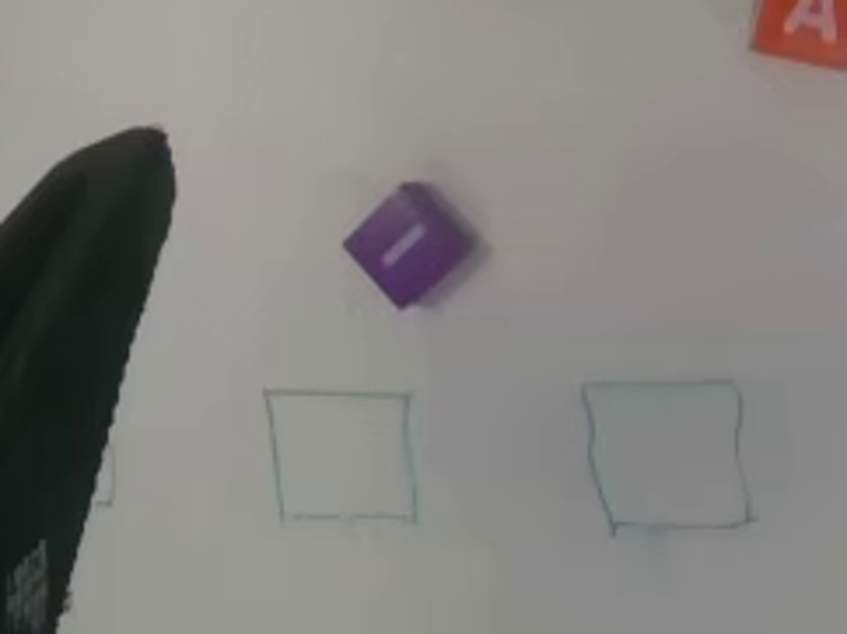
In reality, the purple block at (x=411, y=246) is 3 cm wide.
